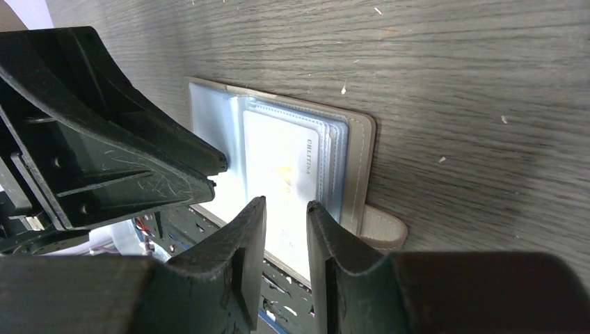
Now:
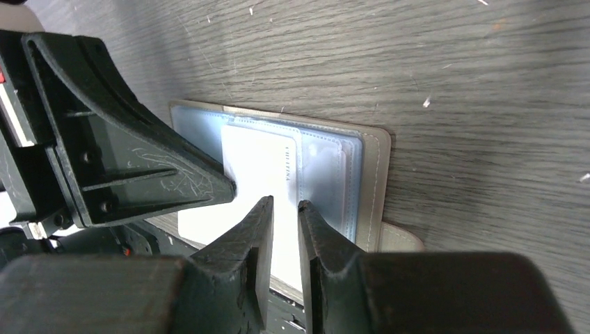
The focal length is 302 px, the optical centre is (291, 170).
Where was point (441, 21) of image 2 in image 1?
[352, 23]
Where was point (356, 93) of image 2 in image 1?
[297, 78]
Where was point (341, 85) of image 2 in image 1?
[286, 70]
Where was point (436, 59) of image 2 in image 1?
[349, 55]
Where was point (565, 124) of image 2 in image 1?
[430, 116]
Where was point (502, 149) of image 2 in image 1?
[392, 132]
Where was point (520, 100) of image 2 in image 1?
[403, 94]
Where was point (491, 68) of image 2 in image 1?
[384, 66]
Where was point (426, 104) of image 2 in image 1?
[343, 91]
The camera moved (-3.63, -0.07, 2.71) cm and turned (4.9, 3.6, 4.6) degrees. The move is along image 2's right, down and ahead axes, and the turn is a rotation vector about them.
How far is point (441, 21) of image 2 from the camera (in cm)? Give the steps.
Match in image 1: (352, 23)
Lens distortion: small
Corrected for the turn = (352, 23) rotated by (-4.9, -3.6, -4.6) degrees = (320, 51)
Disparity in x = 320 - 441 = -121 px
Pixels from centre = 320 - 291 = 29 px
Depth = (focal length × move right - pixels from centre × move ahead) / disparity = (302 × (-3.63) - 29 × 2.71) / (-121) = (-1096.26 - 78.59) / (-121) = -1174.85 / (-121) = 9.7 cm
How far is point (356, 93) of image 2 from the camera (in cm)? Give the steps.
Match in image 1: (297, 78)
Lens distortion: small
Corrected for the turn = (297, 78) rotated by (-4.9, -3.6, -4.6) degrees = (272, 106)
Disparity in x = 272 - 356 = -84 px
Pixels from centre = 272 - 291 = -19 px
Depth = (focal length × move right - pixels from centre × move ahead) / disparity = (302 × (-3.63) - (-19) × 2.71) / (-84) = (-1096.26 - (-51.49)) / (-84) = -1044.77 / (-84) = 12.4 cm
